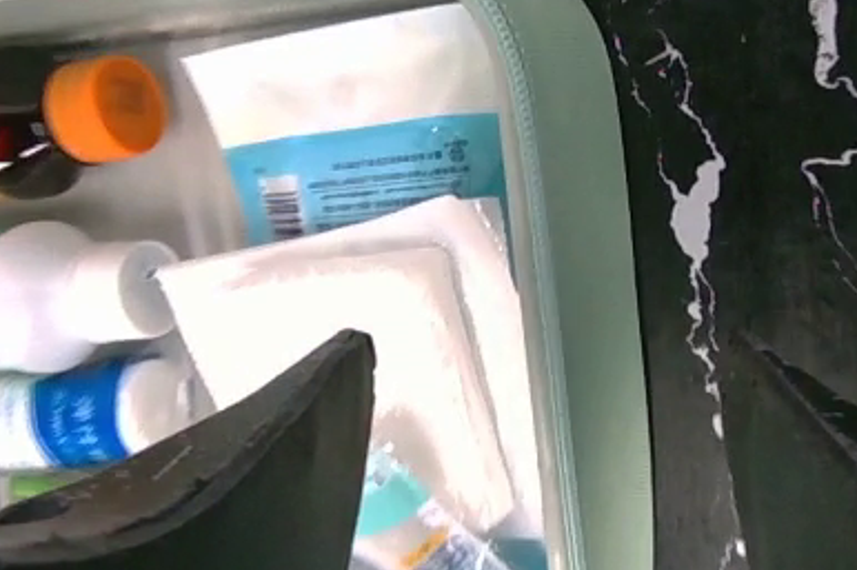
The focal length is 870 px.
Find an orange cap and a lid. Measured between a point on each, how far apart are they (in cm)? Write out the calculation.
Orange cap: pixel (103, 105), depth ~ 23.3 cm
Lid: pixel (114, 300), depth ~ 25.0 cm
Gap across the image ~ 5.4 cm
Depth gap = 25.0 - 23.3 = 1.7 cm
Straight-line distance = sqrt(gap across the image**2 + depth gap**2) = sqrt(5.4**2 + 1.7**2) = 5.7 cm
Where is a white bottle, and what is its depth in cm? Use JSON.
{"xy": [25, 298], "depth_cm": 25.0}
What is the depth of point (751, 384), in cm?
12.7
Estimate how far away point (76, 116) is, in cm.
23.2
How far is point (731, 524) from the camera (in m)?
0.248
